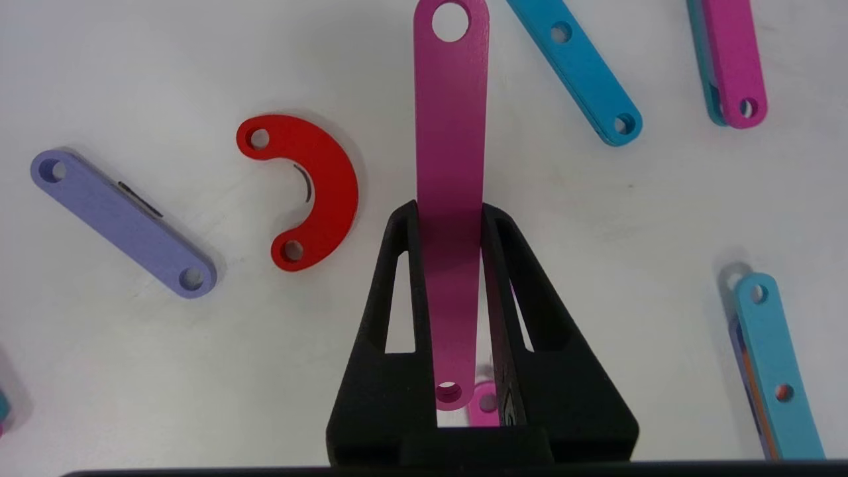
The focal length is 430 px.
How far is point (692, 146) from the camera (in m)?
0.206
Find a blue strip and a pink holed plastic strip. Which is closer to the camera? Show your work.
Blue strip: at (590, 81), depth ≈ 19.2 cm
Pink holed plastic strip: at (452, 63), depth ≈ 10.8 cm
Comparison: 10.8 < 19.2
Closer to the camera: pink holed plastic strip
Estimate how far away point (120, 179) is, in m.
0.186
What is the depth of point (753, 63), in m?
0.193
